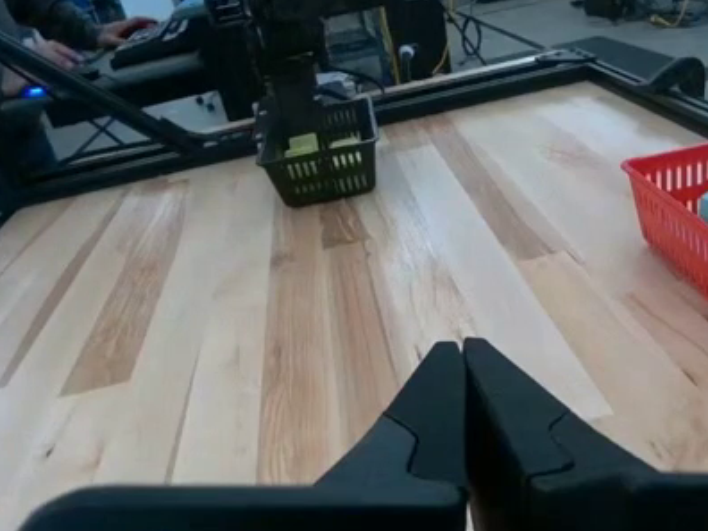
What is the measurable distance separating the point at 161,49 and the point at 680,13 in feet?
13.766

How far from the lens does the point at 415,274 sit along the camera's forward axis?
1.350 feet

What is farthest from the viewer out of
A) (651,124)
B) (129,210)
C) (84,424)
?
(129,210)

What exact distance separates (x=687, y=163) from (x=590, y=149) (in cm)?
17.4

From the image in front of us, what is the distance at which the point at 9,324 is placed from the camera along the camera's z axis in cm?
47.7

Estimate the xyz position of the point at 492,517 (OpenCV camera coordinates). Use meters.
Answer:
(0.018, 0.033, 0.074)

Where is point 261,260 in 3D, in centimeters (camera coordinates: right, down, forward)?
(-7.4, -0.4, 48.2)

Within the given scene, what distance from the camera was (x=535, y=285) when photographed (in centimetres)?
36.7

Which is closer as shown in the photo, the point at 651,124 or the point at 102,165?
the point at 651,124

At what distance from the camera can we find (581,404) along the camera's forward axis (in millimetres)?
275

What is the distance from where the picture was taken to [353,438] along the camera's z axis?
0.959 ft

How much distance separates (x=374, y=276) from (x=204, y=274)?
0.149 meters

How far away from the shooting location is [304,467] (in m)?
0.283

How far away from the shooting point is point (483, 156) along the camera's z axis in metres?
0.570

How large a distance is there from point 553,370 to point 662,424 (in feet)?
0.199

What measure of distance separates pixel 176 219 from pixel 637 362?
0.460 metres

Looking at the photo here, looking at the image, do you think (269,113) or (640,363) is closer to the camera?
(640,363)

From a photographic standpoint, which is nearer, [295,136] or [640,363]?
[640,363]

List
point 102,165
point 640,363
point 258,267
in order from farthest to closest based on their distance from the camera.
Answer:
point 102,165
point 258,267
point 640,363

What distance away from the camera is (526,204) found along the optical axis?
0.465 m

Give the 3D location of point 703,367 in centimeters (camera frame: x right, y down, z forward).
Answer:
(17.6, 5.1, 27.7)

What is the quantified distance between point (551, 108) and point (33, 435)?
588 millimetres

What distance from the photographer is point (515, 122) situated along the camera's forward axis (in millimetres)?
637
